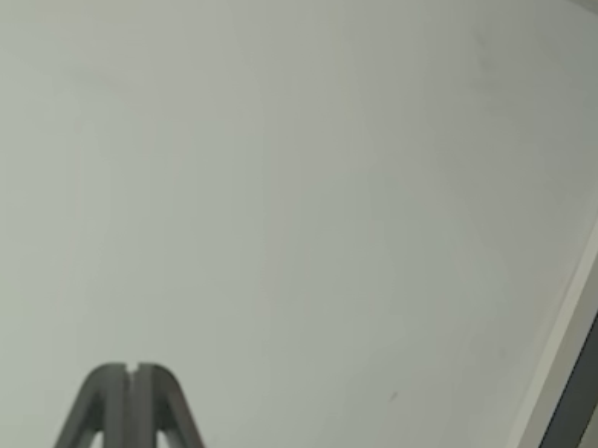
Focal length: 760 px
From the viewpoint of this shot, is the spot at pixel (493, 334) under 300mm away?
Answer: Nope
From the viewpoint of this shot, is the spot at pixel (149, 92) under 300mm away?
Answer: Nope
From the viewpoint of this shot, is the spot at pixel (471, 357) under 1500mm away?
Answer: Yep
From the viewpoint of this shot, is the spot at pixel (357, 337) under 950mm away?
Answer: Yep
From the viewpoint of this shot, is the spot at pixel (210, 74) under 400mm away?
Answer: Nope
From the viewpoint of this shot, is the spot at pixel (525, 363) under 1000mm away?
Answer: Yep
